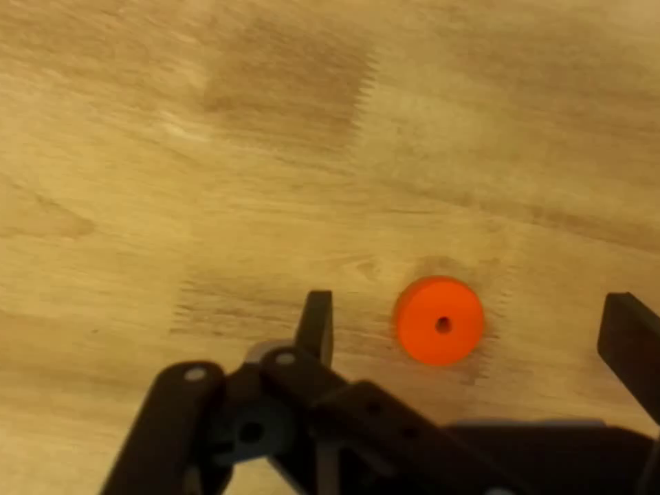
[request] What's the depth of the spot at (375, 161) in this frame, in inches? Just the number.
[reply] 7.8
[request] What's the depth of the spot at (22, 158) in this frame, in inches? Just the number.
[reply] 7.3
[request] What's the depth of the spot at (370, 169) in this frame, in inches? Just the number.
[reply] 7.8
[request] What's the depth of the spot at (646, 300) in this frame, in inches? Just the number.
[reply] 8.8
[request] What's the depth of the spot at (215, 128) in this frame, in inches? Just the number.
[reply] 7.5
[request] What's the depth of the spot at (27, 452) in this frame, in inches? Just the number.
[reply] 7.9
